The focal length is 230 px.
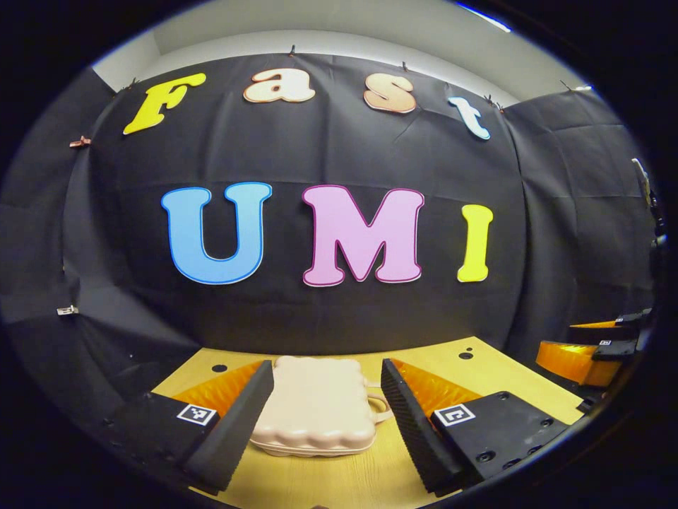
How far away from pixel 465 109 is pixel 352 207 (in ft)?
2.58

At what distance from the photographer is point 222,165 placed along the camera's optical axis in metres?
0.58

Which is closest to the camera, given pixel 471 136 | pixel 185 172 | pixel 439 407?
pixel 439 407

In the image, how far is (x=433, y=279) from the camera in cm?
73.5

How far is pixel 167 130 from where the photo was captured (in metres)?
0.52

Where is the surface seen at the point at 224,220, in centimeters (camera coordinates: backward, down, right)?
(-60.0, -11.5, -33.0)

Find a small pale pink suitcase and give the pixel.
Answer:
(315, 406)

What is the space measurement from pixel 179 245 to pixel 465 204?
3.183ft

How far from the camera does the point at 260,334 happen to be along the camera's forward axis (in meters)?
0.71

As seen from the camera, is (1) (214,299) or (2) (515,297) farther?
(2) (515,297)

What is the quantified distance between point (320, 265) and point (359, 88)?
28.26 inches

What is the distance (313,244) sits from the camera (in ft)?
2.13

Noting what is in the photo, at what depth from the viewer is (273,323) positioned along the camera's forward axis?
70.2 cm

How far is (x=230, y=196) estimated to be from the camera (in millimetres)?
590

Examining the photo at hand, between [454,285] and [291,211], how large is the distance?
628 mm

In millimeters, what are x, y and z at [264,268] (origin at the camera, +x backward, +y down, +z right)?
(-639, 47, -216)

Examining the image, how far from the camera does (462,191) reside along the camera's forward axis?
0.71 metres

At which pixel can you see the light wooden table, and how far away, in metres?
[498, 371], 0.551 metres

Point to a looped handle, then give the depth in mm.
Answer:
[379,408], 477 mm

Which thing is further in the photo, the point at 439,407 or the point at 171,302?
the point at 171,302
